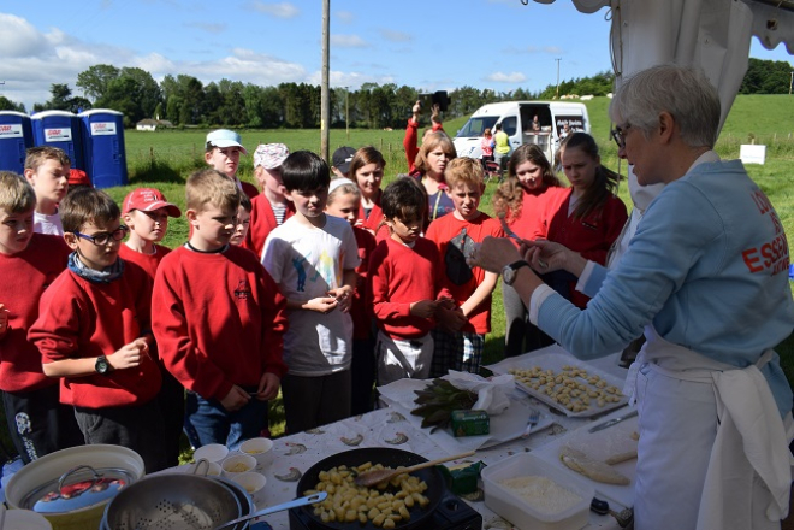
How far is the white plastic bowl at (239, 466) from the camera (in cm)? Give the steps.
Opposite edges: (221, 469), (255, 458)
True size across the line of sight ~ 10.2 cm
Apparent size = sqrt((255 - 221)**2 + (469 - 458)**2) = 36 px
Focal length ~ 580 px
Depth = focal length * true size / apparent size = 580 * 10.2 / 36 = 164.3 cm
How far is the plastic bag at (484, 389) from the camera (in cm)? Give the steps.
Opposite edges: (444, 378), (514, 382)
True size across the line of sight ~ 25.6 cm
Apparent size = sqrt((514 - 444)**2 + (382 - 378)**2) = 70 px
Depth = focal length * true size / apparent size = 580 * 25.6 / 70 = 212.1 cm
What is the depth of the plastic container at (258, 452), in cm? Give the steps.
Opposite edges: (238, 449), (273, 449)
True size across the line of sight ~ 10.5 cm
Apparent size = 273 - 238 = 35 px
Depth = focal length * true size / apparent size = 580 * 10.5 / 35 = 174.0 cm
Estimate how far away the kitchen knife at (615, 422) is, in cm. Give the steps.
Opposite edges: (588, 432), (637, 411)
True size across the line of sight ~ 18.5 cm
Apparent size = sqrt((637 - 588)**2 + (432 - 411)**2) = 53 px
Depth = focal length * true size / apparent size = 580 * 18.5 / 53 = 202.5 cm
